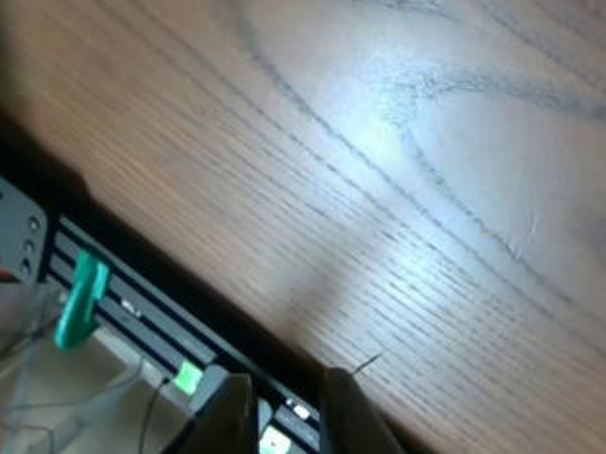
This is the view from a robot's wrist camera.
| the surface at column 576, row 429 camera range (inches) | 12 |
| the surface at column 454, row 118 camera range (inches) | 10 |
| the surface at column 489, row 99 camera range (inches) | 10 |
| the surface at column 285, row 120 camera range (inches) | 12 |
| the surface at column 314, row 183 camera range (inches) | 12 |
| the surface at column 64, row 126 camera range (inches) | 14 |
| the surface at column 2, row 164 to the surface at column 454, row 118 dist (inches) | 11 |
